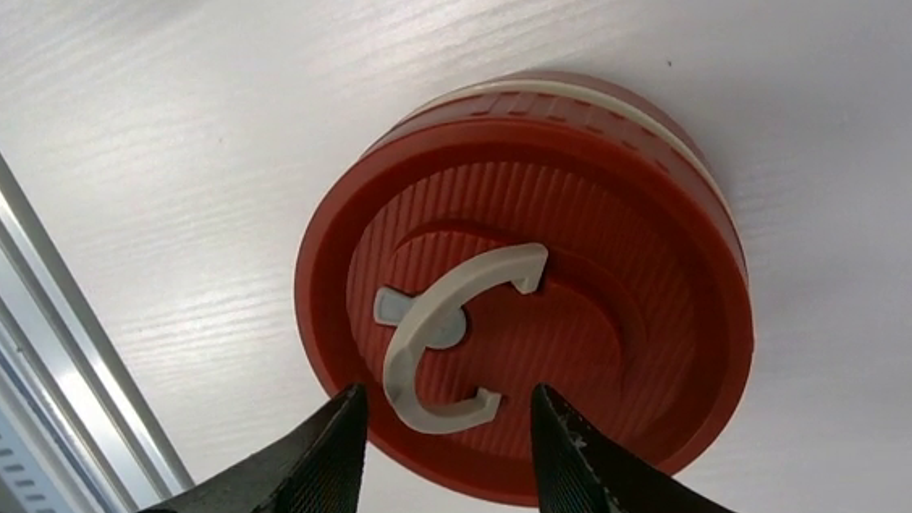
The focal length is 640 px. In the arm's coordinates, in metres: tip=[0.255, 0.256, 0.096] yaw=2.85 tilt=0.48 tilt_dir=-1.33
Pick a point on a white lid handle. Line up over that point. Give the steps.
White lid handle: at (516, 264)
Going straight down, the gripper lands at: (462, 359)
Gap right in the image ≈ 0.014 m
Gap up in the image ≈ 0.031 m
Image right, in the arm's axes = (cos(yaw), sin(yaw)) = (cos(2.85), sin(2.85)) = (-0.958, 0.287)
Image up, in the arm's axes = (-sin(yaw), cos(yaw)) = (-0.287, -0.958)
Move = gap right · image right + gap up · image up = 0.014 · (-0.958, 0.287) + 0.031 · (-0.287, -0.958) = (-0.022, -0.026) m
Goal = tip + move = (0.255, 0.256) + (-0.022, -0.026) = (0.233, 0.230) m
Length of the move = √((-0.022)² + (-0.026)²) = 0.034 m
Lined up already (within 0.02 m)? 0.034 ≥ 0.02, so no
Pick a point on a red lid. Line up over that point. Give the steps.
Red lid: at (563, 162)
Going straight down, the gripper lands at: (462, 359)
Gap right in the image ≈ 0.022 m
Gap up in the image ≈ 0.053 m
Image right, in the arm's axes = (cos(yaw), sin(yaw)) = (cos(2.85), sin(2.85)) = (-0.958, 0.287)
Image up, in the arm's axes = (-sin(yaw), cos(yaw)) = (-0.287, -0.958)
Move = gap right · image right + gap up · image up = 0.022 · (-0.958, 0.287) + 0.053 · (-0.287, -0.958) = (-0.036, -0.044) m
Goal = tip + move = (0.255, 0.256) + (-0.036, -0.044) = (0.219, 0.212) m
Length of the move = √((-0.036)² + (-0.044)²) = 0.057 m
Lined up already (within 0.02 m)? 0.057 ≥ 0.02, so no
